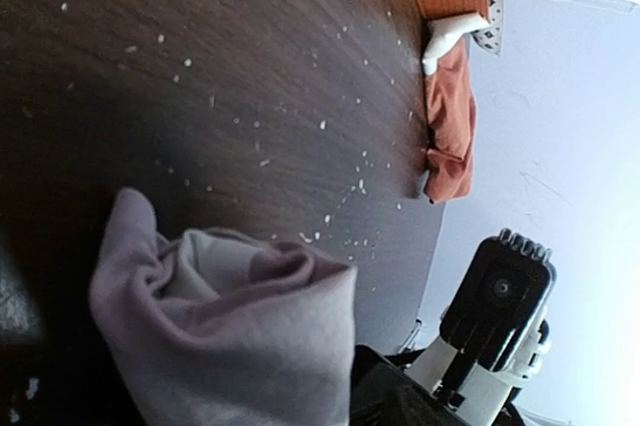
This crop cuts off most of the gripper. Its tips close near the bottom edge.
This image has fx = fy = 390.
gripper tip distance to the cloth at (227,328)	4.6 cm
